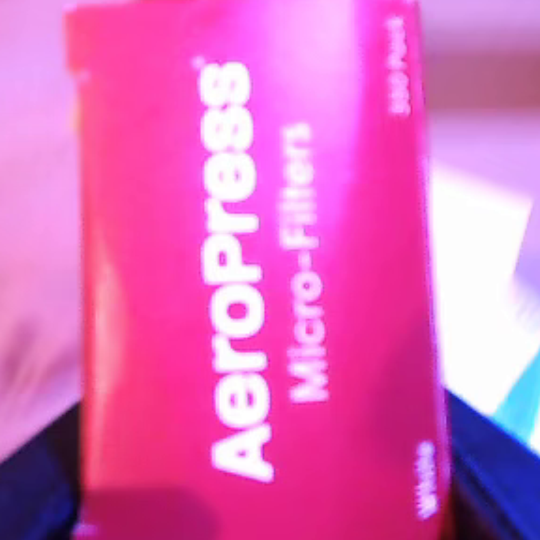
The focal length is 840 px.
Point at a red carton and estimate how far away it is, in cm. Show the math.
Position in the image: (267, 428)
Endpoints: (86, 304), (431, 300)
Span in the image = sqrt((431 - 86)^2 + (304 - 300)^2) = 345 px
Real span: about 3.5 cm
Depth = focal length * real span / span in the image = 840 * 3.5 / 345 = 8.5 cm
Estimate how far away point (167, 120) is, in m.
0.085
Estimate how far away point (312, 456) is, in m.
0.081
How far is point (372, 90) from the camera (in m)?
0.088
